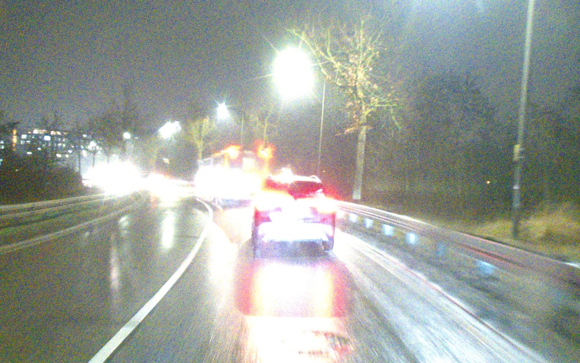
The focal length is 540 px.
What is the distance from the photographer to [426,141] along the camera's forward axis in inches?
1243

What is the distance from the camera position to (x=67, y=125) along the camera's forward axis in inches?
1995

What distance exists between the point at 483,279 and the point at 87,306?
5341 mm

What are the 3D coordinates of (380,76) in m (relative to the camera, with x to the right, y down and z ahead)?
(3.03, -3.34, 18.07)

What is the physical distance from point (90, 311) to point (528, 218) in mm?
12836

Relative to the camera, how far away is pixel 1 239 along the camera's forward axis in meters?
11.4

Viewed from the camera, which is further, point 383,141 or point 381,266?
point 383,141

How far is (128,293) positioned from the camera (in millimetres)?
7269

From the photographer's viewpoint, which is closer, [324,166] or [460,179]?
[324,166]

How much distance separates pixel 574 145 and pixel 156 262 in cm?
2175

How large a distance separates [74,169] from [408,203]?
84.0 ft

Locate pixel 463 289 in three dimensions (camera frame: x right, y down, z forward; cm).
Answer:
(233, 138, 720)

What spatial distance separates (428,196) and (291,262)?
25415 mm

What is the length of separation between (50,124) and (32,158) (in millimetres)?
15781

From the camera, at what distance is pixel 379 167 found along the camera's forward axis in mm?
33968

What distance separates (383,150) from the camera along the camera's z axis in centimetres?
3365

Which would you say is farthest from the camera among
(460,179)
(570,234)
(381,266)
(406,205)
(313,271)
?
(406,205)

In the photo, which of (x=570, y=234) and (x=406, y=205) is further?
(x=406, y=205)

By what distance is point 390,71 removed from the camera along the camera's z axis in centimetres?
2138

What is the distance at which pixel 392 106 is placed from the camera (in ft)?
63.4

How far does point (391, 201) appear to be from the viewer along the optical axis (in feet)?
101

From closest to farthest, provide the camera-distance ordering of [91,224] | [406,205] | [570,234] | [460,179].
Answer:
1. [570,234]
2. [91,224]
3. [460,179]
4. [406,205]

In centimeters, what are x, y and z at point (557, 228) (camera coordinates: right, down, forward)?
(757, 125, 1507)
